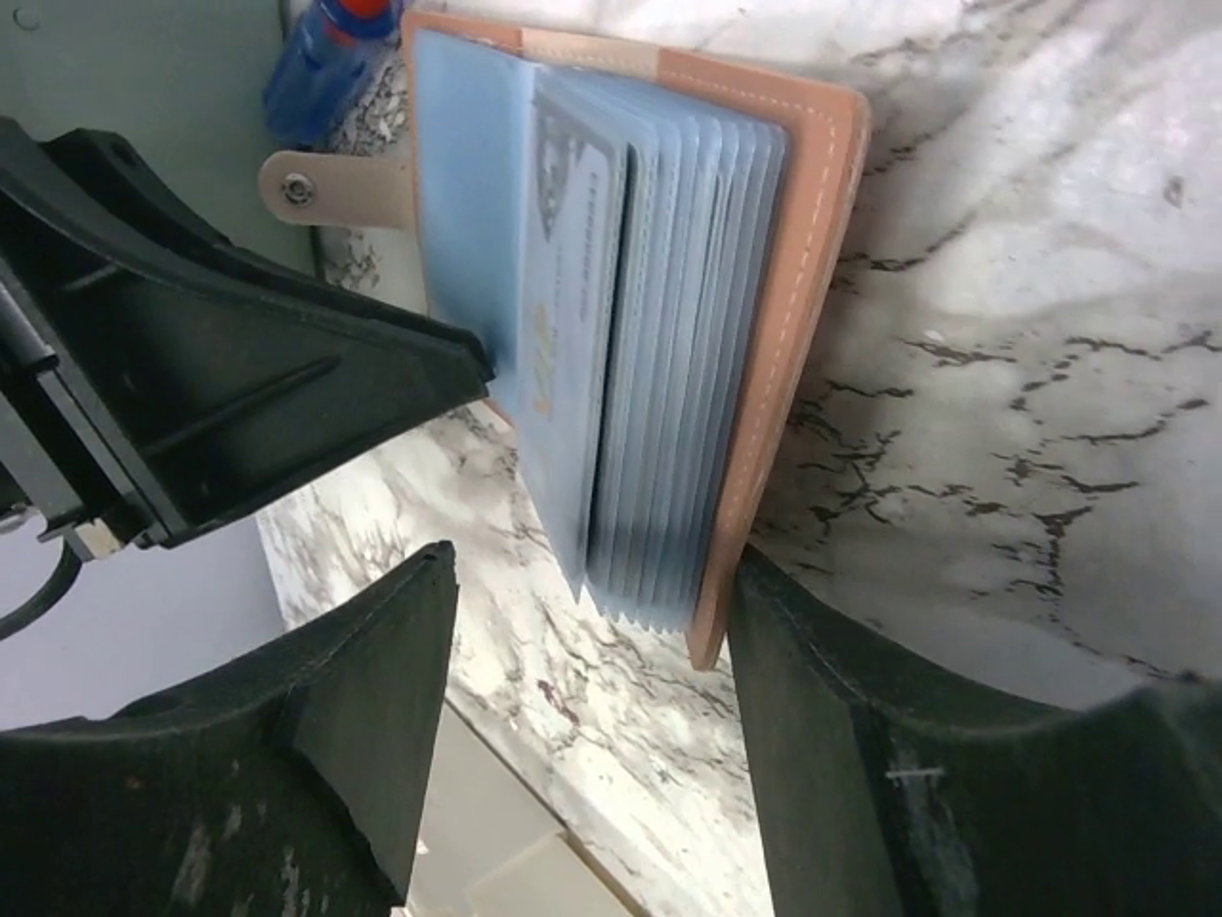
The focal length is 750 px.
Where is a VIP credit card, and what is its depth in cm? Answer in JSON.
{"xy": [575, 161], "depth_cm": 12.5}
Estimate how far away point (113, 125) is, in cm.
25.5
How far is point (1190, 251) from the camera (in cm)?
8.4
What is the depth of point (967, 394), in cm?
11.0
